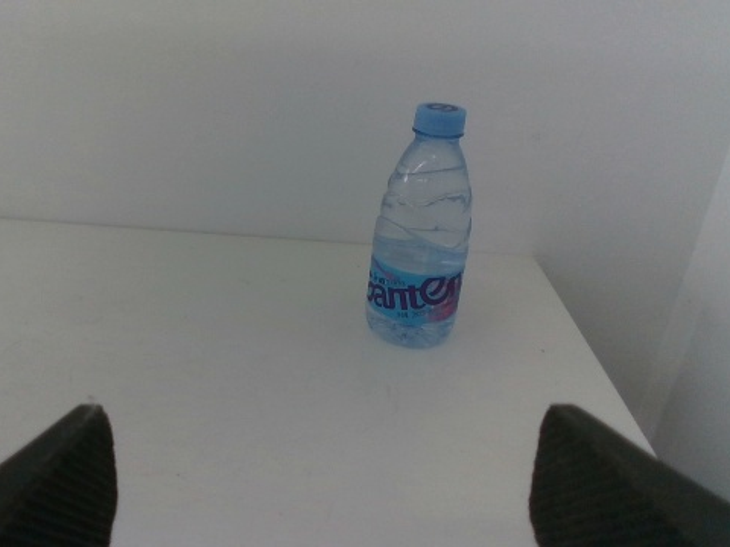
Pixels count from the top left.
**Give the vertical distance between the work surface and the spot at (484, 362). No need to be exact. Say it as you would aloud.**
Zero millimetres.

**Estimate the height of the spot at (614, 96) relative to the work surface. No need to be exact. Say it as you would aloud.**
One hundred fifty-eight millimetres.

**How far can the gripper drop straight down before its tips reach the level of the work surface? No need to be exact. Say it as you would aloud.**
One hundred eighty-eight millimetres.

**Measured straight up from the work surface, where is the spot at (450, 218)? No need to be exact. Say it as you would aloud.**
One hundred six millimetres.

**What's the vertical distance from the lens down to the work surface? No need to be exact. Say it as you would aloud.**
Two hundred sixty-nine millimetres.

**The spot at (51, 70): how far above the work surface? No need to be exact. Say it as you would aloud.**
One hundred thirty millimetres.

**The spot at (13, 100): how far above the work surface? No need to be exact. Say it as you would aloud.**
One hundred millimetres.

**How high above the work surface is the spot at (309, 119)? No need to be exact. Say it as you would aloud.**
One hundred twelve millimetres.

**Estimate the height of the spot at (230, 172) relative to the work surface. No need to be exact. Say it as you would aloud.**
Fifty-five millimetres.

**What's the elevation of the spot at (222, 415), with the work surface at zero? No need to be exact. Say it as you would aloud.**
Zero millimetres.

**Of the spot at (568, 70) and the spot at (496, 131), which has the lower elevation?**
The spot at (496, 131).

